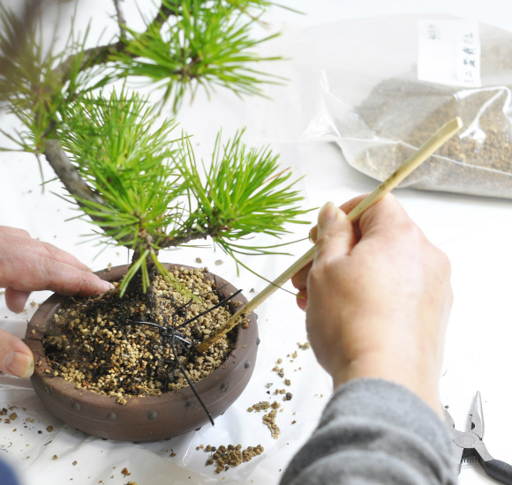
Estimate the camera's range to the black wire near 209,309. 57.1 cm
The point at 2,4 or the point at 89,332, farther from camera? the point at 89,332
More than 100 cm between the camera and the brown ceramic pot near 141,407? no
